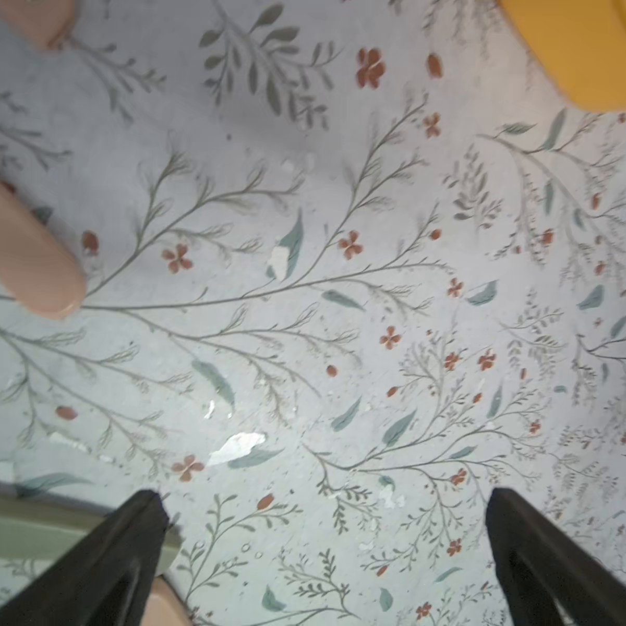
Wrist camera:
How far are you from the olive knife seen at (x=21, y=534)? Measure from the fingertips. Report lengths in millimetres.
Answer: 155 millimeters in a straight line.
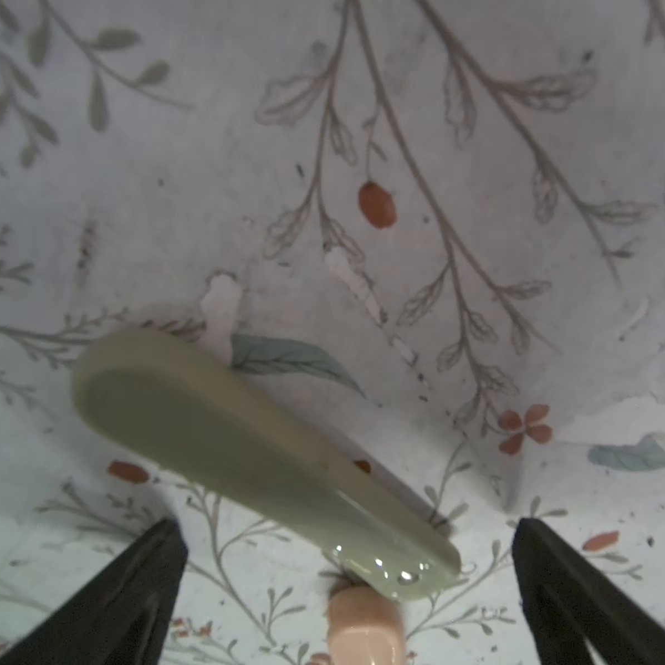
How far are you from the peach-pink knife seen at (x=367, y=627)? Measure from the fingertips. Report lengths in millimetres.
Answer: 27 millimeters in a straight line.
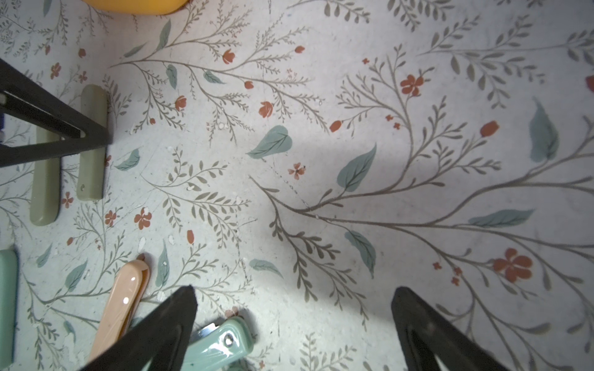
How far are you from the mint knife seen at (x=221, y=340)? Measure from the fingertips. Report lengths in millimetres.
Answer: 74 millimeters in a straight line.
